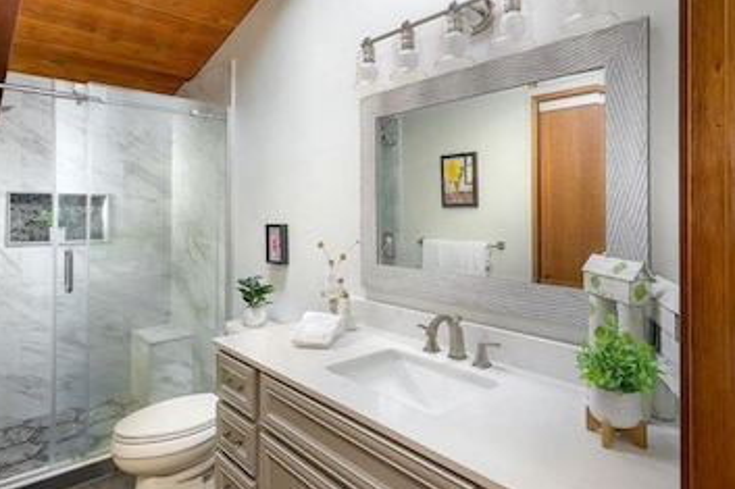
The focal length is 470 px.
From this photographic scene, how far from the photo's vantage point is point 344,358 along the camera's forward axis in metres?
1.61

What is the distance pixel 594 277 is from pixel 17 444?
3.02 metres

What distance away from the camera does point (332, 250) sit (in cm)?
218

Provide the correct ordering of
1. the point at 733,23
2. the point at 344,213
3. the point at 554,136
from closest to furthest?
1. the point at 733,23
2. the point at 554,136
3. the point at 344,213

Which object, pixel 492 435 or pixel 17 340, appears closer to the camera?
pixel 492 435

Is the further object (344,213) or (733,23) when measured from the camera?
(344,213)

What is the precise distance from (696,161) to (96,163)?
2.85 metres

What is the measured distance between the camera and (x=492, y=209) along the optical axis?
1573mm

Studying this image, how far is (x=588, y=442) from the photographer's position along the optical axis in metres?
1.02

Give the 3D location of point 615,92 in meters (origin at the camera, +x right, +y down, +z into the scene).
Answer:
(0.67, -0.42, 1.20)

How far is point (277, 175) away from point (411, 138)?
982 millimetres

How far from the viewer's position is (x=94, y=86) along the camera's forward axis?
254cm

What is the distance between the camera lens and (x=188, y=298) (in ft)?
9.72

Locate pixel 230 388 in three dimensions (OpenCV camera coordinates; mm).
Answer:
(-484, 499, 1761)

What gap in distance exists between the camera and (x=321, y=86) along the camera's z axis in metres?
2.18

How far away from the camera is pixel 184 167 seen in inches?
114

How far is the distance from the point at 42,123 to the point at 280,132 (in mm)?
1463

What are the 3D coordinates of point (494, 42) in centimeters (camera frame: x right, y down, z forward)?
(41, -65, 142)

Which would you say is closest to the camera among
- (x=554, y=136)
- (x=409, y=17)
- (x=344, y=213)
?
(x=554, y=136)

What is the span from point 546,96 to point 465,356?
872 mm

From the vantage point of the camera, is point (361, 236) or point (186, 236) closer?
point (361, 236)

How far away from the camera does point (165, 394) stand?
2798 millimetres

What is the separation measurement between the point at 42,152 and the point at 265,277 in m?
1.53
